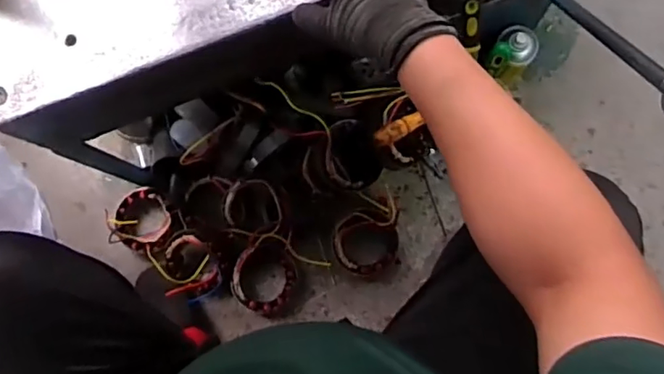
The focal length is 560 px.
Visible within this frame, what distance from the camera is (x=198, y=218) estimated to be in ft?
3.24

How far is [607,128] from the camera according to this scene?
975 mm

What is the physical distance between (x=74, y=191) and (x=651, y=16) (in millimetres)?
1147

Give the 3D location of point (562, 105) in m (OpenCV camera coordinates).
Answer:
(0.415, -0.146, 1.000)

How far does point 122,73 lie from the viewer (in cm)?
61.5

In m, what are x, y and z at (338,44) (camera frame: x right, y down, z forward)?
(0.006, -0.133, 0.519)

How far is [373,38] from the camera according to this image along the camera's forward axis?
0.49 meters

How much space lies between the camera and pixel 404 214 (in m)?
1.00

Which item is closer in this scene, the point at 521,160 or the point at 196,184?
the point at 521,160

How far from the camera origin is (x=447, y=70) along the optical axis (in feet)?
1.51

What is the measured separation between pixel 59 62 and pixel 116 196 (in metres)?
0.47

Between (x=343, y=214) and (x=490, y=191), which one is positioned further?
(x=343, y=214)

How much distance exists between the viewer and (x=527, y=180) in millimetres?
431

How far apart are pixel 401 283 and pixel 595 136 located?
1.404ft

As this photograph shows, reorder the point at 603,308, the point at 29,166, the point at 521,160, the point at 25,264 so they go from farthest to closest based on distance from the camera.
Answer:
the point at 29,166 → the point at 25,264 → the point at 521,160 → the point at 603,308

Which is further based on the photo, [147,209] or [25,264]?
[147,209]

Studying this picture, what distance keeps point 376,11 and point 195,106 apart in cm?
52.6

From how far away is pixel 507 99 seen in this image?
1.502 feet

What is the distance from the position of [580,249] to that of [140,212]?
0.82 m

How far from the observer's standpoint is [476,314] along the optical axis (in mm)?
569

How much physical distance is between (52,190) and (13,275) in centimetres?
58.3

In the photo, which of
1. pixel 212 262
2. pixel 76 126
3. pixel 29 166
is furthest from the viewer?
pixel 29 166

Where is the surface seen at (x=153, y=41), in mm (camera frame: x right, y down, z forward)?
(-196, -159, 610)
